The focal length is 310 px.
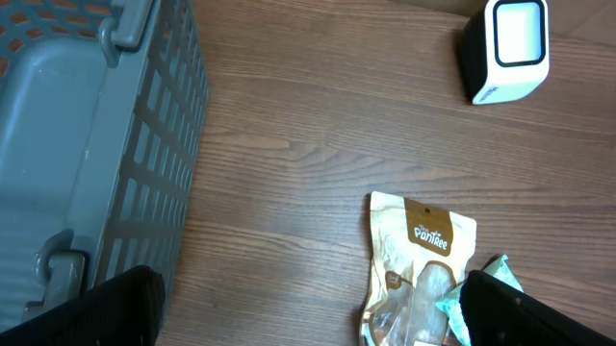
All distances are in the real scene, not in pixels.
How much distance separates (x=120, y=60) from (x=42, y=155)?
1.006ft

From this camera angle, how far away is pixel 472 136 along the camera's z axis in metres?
0.446

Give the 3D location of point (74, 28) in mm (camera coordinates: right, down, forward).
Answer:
(-278, -173, 366)

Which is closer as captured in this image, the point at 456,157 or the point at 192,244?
the point at 192,244

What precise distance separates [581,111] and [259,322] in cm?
55.6

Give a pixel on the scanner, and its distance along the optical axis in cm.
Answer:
(510, 43), 39.5 cm

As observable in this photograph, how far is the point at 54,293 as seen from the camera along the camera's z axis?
12.2 cm

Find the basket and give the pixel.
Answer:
(87, 144)

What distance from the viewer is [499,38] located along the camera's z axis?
0.393 m

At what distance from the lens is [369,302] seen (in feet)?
1.235

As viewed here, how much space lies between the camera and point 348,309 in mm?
384

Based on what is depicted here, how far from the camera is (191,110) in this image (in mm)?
316

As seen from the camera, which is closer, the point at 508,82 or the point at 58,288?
the point at 58,288

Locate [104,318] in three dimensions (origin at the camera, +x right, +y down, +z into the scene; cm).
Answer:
(-4.8, 3.4, 7.2)

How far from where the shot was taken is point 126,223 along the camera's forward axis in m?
0.184

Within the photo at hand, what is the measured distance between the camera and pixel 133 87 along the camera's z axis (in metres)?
0.161

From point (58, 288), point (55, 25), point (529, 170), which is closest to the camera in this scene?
point (58, 288)

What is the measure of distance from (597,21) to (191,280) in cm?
67.3

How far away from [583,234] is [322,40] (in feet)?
1.506
